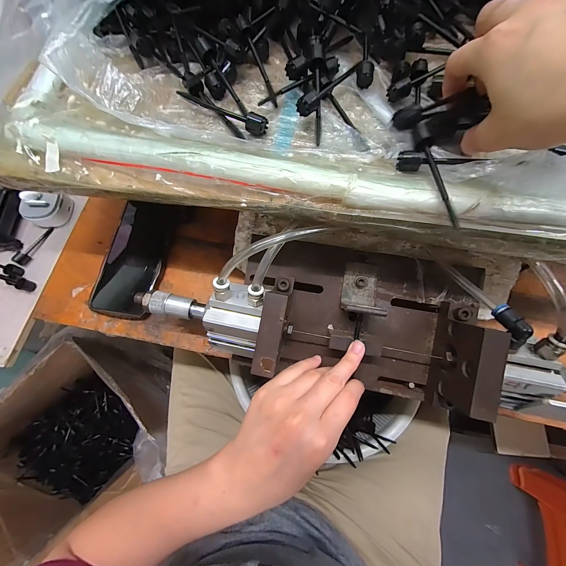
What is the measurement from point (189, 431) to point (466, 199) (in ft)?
1.540

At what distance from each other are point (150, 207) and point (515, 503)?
4.526 ft

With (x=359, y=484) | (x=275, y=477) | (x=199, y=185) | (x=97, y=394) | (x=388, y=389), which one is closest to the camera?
(x=275, y=477)

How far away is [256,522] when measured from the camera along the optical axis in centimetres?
30.9

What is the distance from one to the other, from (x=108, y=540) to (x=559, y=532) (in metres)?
1.159

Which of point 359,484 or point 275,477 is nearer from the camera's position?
point 275,477

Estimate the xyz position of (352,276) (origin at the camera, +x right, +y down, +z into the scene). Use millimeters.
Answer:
(74, -7, 268)

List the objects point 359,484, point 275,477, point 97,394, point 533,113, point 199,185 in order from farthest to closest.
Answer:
point 97,394, point 359,484, point 199,185, point 275,477, point 533,113

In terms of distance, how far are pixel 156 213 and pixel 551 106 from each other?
1.363 feet

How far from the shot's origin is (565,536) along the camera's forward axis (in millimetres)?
699

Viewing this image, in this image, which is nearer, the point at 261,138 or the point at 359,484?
the point at 261,138

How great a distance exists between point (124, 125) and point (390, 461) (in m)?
0.553

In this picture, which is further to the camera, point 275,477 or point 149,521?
point 149,521

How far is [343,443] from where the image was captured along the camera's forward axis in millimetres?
437

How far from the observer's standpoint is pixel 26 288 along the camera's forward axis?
0.332 m

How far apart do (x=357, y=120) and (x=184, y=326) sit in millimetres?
292

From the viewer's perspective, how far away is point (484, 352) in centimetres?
19.6

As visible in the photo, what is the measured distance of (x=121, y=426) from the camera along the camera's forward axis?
0.773 m

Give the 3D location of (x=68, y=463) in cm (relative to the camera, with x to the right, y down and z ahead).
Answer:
(-61.3, 51.5, 72.3)

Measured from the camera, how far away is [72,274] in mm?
343

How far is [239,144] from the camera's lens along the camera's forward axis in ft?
0.706

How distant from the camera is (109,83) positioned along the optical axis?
21.2 cm

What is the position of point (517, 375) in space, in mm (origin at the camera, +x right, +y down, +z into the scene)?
(186, 73, 201)
